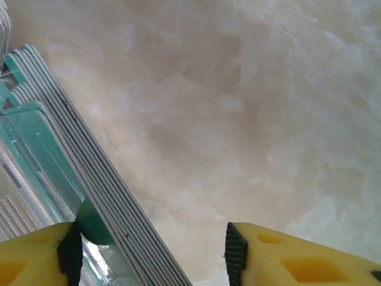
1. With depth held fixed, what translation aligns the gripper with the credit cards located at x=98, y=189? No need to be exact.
That's 1cm left and 2cm up.
